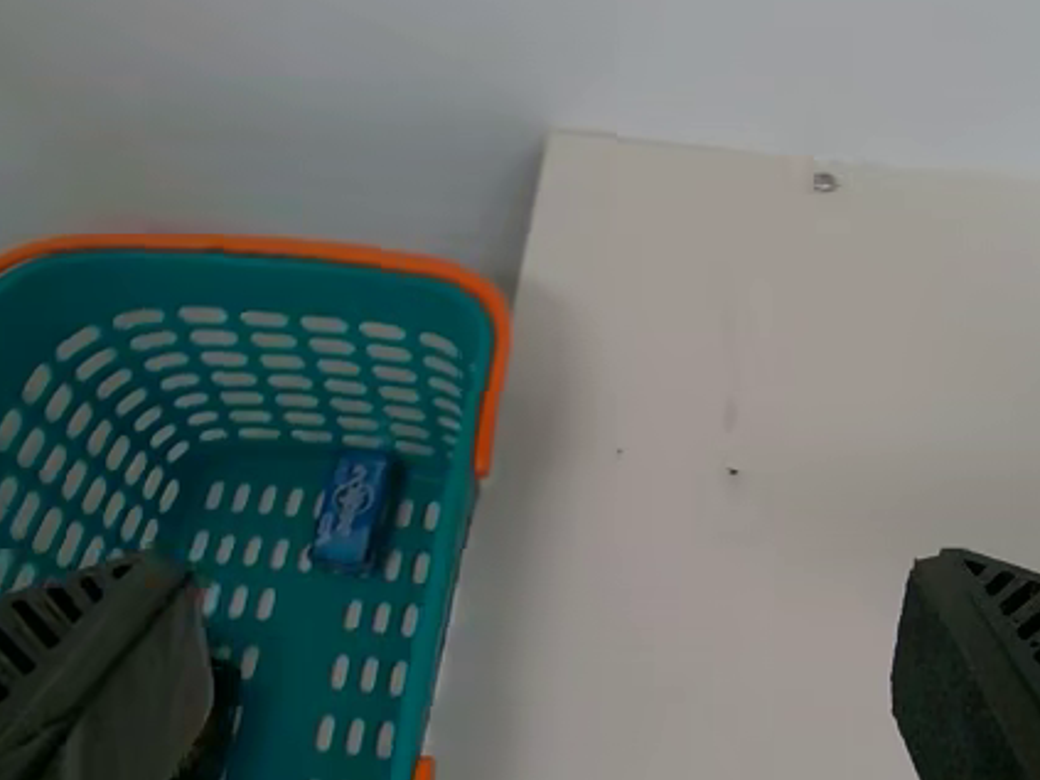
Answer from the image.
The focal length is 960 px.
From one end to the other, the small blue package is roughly 0.079 m.
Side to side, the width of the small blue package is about 0.042 m.
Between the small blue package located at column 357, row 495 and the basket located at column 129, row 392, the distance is 0.144 m.
